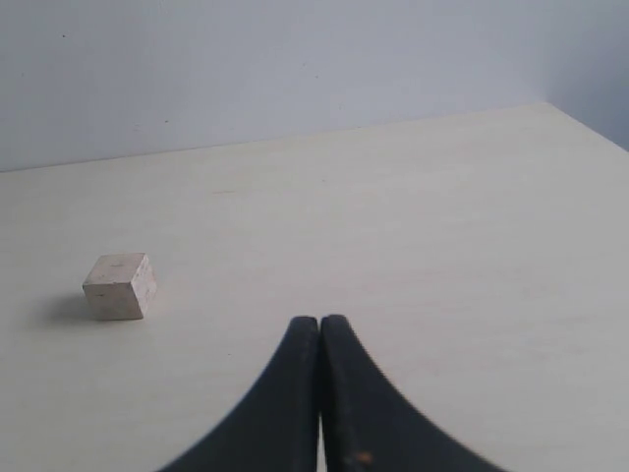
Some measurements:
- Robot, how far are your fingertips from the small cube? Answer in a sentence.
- The gap from the gripper tips to the small cube is around 12 inches.
